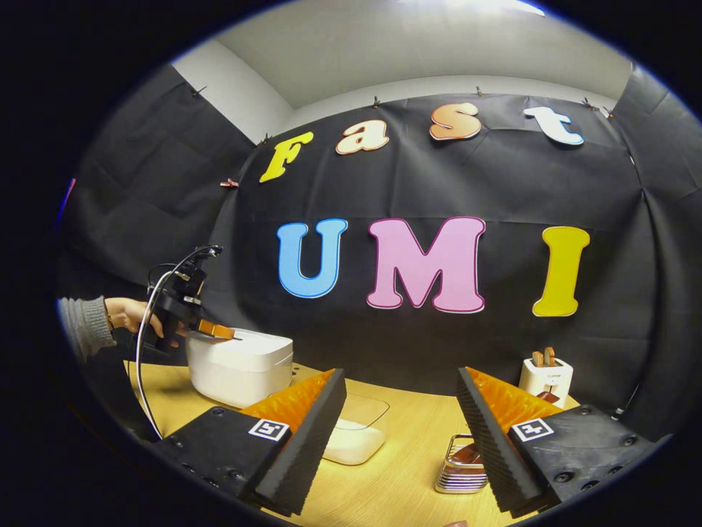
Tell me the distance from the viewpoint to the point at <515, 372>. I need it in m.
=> Depth: 0.505 m.
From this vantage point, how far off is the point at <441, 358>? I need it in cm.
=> Roughly 62.9 cm from the viewpoint.
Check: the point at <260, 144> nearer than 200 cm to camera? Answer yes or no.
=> Yes.
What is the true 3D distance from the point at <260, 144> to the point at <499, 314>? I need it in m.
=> Close to 1.594 m.
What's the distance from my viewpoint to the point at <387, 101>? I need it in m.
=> 0.998 m or so.
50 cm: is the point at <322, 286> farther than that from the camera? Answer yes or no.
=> Yes.
